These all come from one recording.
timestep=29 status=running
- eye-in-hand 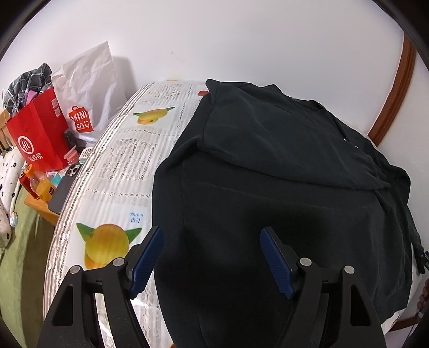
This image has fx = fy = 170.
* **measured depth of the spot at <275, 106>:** 33.9 cm
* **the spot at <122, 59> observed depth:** 34.0 cm
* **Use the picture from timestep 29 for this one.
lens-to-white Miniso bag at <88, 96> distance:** 30.9 cm
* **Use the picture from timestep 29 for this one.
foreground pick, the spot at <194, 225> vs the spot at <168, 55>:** the spot at <194, 225>
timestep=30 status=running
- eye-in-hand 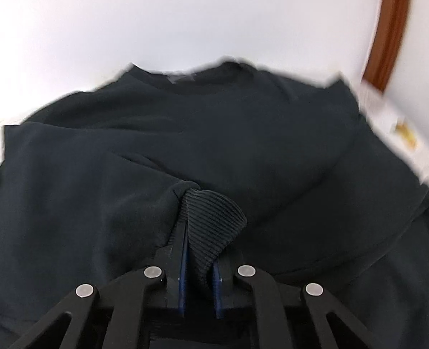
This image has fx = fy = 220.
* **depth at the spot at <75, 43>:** 24.3 cm
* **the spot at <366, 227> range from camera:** 16.3 cm
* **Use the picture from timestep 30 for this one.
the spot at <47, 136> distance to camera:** 19.8 cm
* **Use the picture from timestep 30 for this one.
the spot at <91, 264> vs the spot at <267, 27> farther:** the spot at <267, 27>
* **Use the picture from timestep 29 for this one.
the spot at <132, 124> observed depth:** 26.5 cm
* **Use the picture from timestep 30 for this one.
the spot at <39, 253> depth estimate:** 13.0 cm
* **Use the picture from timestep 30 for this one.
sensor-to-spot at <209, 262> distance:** 9.1 cm
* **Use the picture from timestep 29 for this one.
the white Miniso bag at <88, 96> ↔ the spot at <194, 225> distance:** 44.7 cm
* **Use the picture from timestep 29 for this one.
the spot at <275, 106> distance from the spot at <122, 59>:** 46.3 cm
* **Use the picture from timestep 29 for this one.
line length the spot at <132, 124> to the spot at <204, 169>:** 17.5 cm
